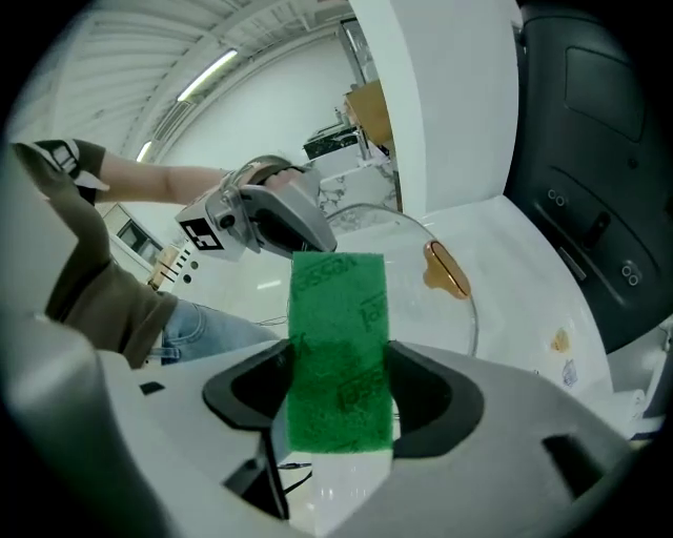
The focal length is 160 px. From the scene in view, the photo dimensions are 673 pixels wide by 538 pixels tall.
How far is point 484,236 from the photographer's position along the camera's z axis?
25.3 centimetres

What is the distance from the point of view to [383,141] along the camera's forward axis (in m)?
1.04

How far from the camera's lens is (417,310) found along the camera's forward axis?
0.27 m

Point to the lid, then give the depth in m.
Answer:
(431, 306), 0.265 m

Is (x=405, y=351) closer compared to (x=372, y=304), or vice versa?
(x=405, y=351)

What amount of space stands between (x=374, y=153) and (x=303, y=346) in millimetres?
811

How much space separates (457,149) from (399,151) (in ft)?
0.64

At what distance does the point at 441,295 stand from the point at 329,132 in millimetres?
1537

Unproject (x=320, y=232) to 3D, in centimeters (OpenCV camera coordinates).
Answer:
(-1.6, -3.0, 14.6)

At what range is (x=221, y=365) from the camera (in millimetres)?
60

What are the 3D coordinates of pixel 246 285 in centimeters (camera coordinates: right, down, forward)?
(-111.5, 24.8, 177.9)

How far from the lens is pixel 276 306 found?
1487mm

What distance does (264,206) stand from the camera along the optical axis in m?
0.14

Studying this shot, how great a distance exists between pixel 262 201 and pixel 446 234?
0.33m

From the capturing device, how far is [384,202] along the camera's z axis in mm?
649

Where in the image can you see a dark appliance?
(589, 159)

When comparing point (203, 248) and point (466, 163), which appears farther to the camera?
point (466, 163)

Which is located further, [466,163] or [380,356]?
[466,163]

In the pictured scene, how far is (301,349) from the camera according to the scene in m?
0.10
